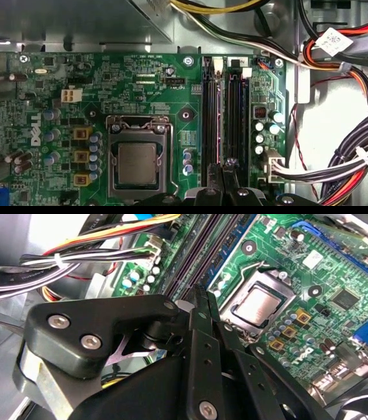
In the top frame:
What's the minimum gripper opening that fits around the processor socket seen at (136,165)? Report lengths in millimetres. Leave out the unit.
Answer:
30
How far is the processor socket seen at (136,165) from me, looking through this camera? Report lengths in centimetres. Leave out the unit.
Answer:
20
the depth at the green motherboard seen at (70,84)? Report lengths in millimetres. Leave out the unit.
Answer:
205
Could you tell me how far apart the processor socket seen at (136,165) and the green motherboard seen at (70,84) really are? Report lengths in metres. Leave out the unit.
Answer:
0.08
